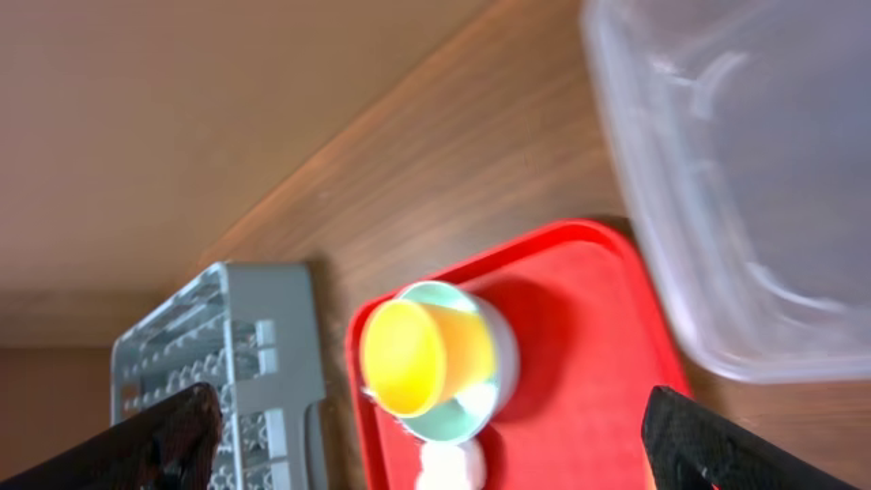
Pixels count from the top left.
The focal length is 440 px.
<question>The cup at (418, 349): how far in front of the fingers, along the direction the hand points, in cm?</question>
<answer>Around 18.8 centimetres to go.</answer>
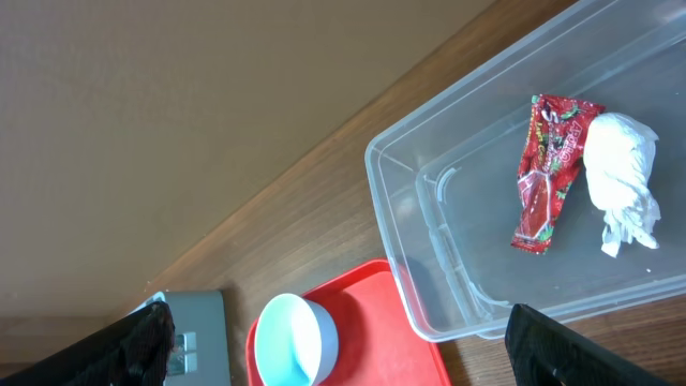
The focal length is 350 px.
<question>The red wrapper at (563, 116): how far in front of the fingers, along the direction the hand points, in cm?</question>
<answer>Around 22.5 centimetres to go.</answer>
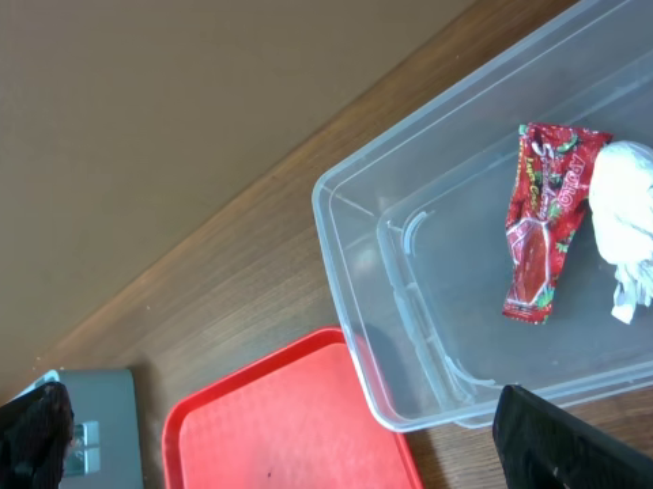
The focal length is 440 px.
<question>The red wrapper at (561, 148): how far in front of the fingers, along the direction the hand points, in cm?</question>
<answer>Around 22.6 centimetres to go.</answer>
